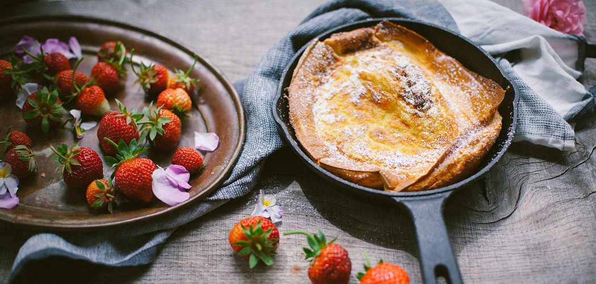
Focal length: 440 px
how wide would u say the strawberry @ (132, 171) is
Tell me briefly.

It's about 3.3 cm across.

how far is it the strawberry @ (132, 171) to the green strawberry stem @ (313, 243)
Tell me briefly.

Estimated: 14.9 cm.

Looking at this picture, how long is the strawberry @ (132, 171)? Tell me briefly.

It's about 5.2 cm long.

